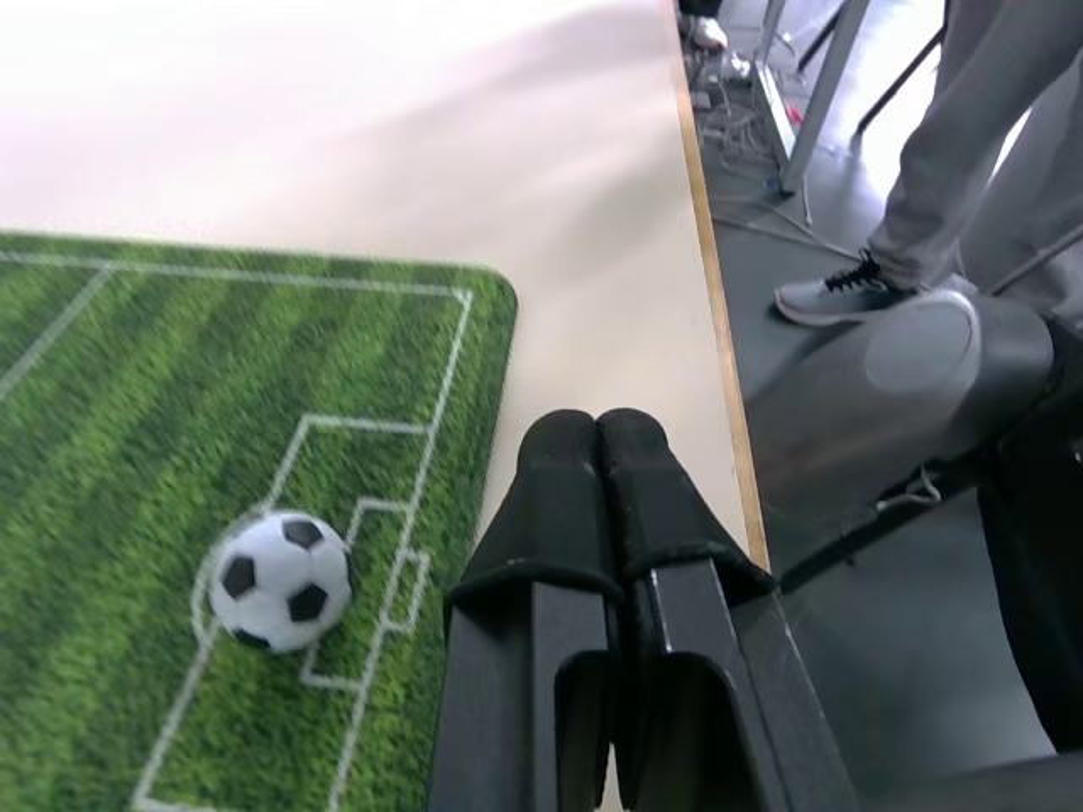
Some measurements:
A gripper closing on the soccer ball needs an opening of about 0.9 inches.
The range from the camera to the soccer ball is 4.5 inches.
